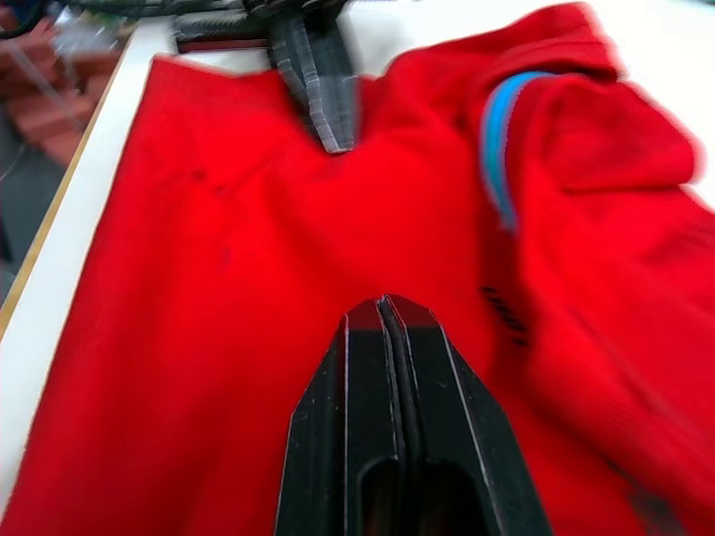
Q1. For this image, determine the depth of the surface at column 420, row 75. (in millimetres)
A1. 181 mm.

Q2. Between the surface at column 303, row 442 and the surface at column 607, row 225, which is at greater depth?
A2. The surface at column 607, row 225.

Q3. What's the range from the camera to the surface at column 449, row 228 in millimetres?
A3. 139 mm.

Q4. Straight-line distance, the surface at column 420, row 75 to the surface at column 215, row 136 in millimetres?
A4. 87 mm.

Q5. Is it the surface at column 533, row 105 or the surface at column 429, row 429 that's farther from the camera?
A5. The surface at column 533, row 105.

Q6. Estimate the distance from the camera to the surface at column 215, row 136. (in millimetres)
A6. 159 mm.

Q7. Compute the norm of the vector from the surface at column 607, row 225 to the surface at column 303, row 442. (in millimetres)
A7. 127 mm.

